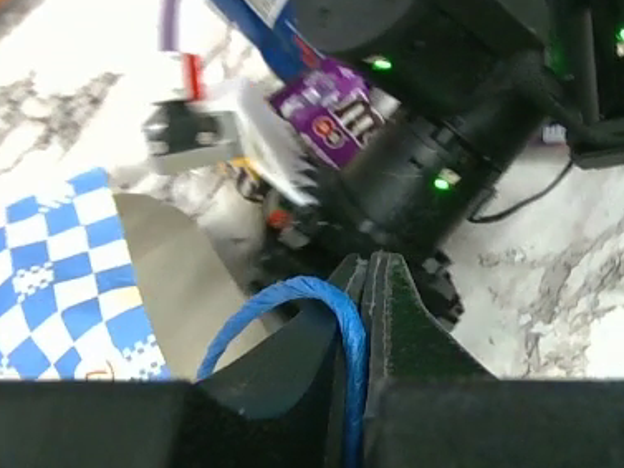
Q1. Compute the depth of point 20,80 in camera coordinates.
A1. Maybe 0.432 m.

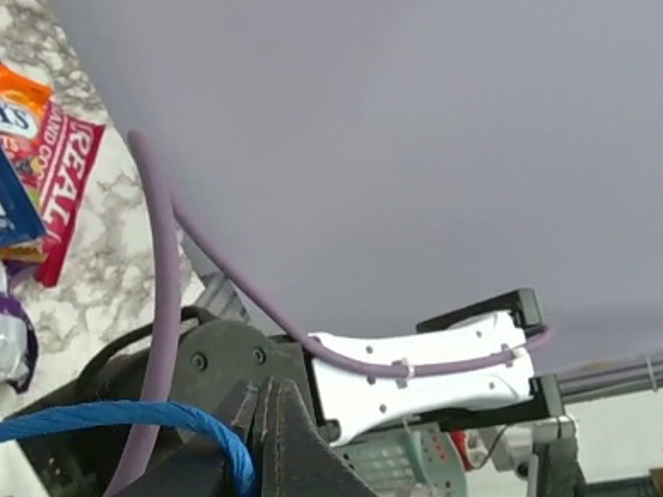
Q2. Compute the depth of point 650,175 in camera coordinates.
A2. Maybe 0.772 m.

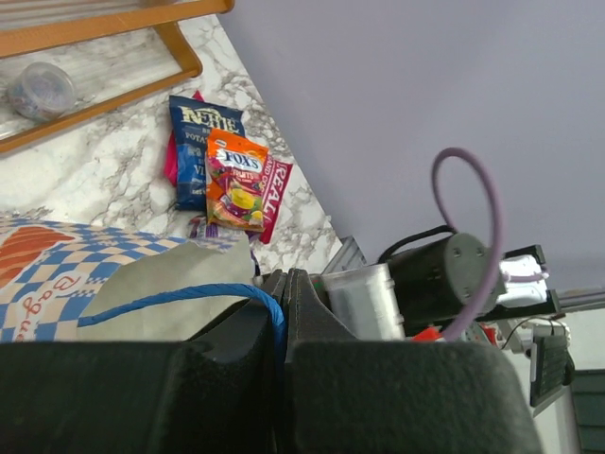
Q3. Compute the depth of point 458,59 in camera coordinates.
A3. Maybe 0.702 m.

